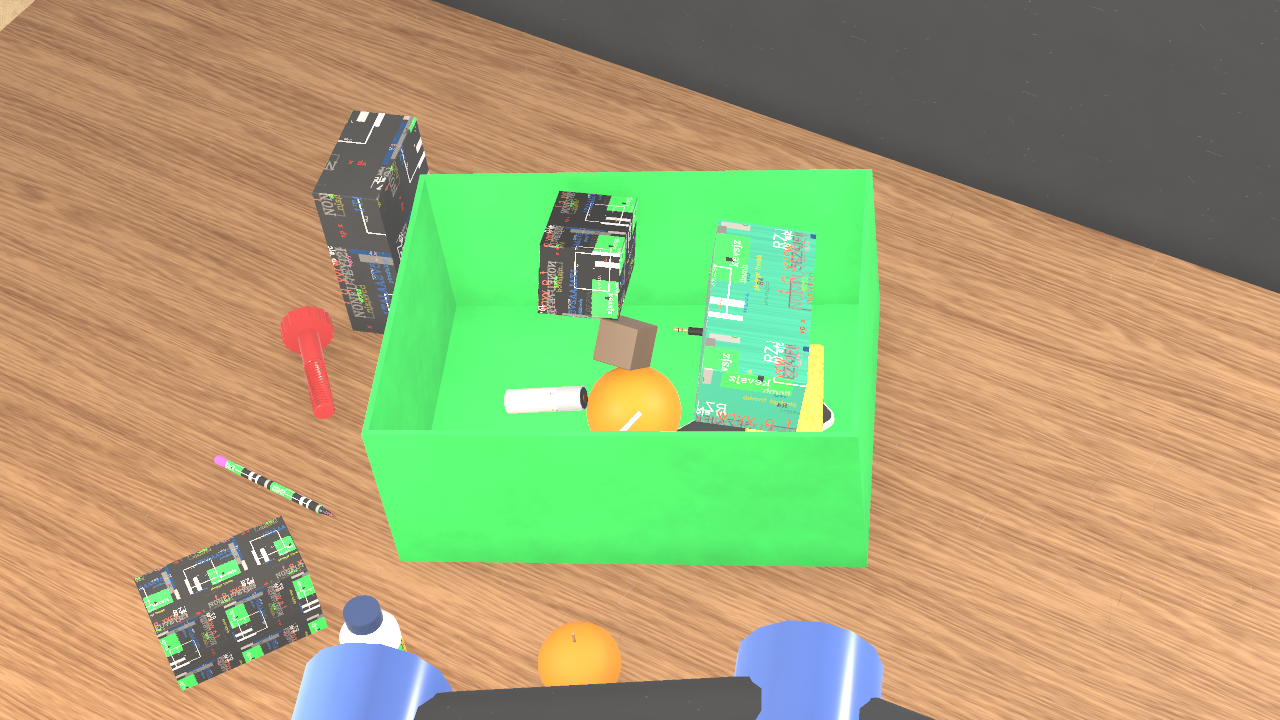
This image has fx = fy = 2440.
[request] Give me the range from the camera to the battery located at column 546, row 399.
[reply] 209 cm
[request] is the box located at column 587, row 255 further away than 100 cm from cam
[reply] yes
[request] Tell me the distance from the camera to the bolt located at column 310, row 342.
[reply] 223 cm
[request] Okay, the point at column 2, row 4 versus the point at column 1080, row 498: which one's closer to the camera?
[reply] the point at column 1080, row 498
[request] So is the point at column 465, row 237 further from the camera than 500 cm, would you say?
[reply] no
[request] What depth does the camera see the point at column 38, row 201 at?
[reply] 245 cm
[request] Estimate how far the battery located at column 546, row 399 lies from the point at column 1080, row 498 in the physical scene.
[reply] 46 cm
[request] Please estimate how far the bolt located at column 310, row 342 lies from the box located at column 587, row 255.
[reply] 32 cm
